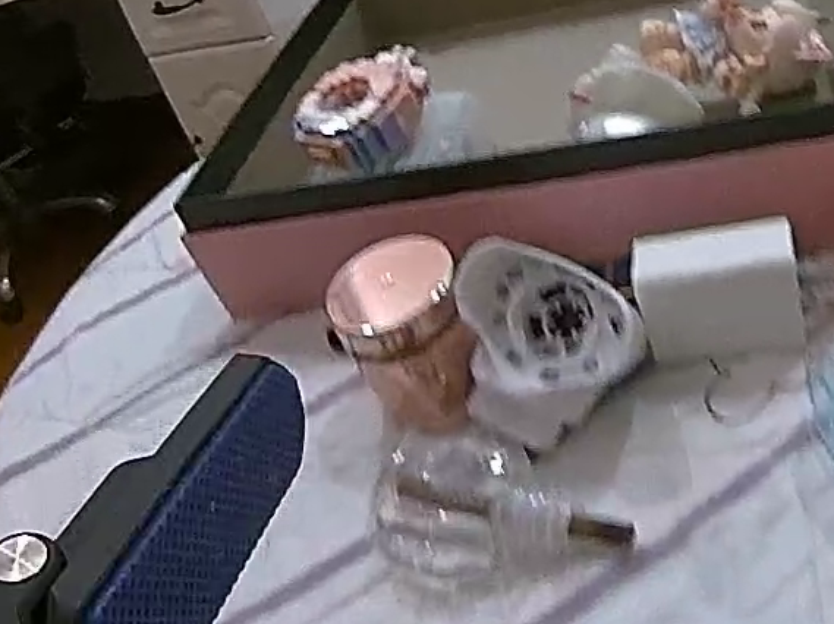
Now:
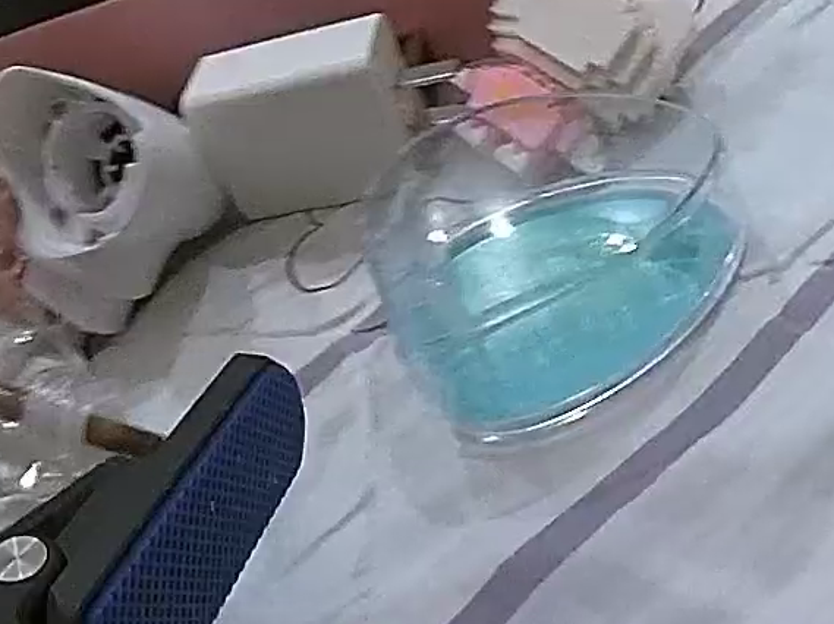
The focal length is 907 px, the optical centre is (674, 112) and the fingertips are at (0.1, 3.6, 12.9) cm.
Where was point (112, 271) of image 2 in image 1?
[567, 403]
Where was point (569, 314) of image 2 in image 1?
out of view
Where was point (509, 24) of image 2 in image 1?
out of view
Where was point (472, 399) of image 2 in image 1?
out of view
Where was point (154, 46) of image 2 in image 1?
[563, 225]
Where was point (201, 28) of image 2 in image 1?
[610, 215]
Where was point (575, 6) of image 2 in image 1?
out of view
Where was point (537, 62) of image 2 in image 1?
out of view
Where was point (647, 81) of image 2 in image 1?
out of view
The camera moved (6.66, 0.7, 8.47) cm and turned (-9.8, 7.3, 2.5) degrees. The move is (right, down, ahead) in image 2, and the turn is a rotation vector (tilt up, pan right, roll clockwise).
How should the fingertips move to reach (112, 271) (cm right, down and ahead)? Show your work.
In image 1: (567, 403)
Lens distortion: too large to triangulate
Depth: about 17.3 cm
Right of the camera: about -12.6 cm
Down from the camera: about 3.6 cm
Offset = (right, down, depth) - fingertips = (-12.6, 3.6, 17.3) - (0.1, 3.6, 12.9) = (-12.7, 0.0, 4.4) cm
Between the fingers? no
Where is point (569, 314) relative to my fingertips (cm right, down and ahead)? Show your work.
In image 1: out of view, so can't triangulate
Depth: about 16.9 cm
Right of the camera = (x - centre x) * depth / focal length = (569 - 674) * 16.9 / 907 = -2.0 cm
Down from the camera = (y - centre y) * depth / focal length = (314 - 112) * 16.9 / 907 = 3.8 cm
Offset = (right, down, depth) - fingertips = (-2.0, 3.8, 16.9) - (0.1, 3.6, 12.9) = (-2.1, 0.2, 4.0) cm
Between the fingers? no
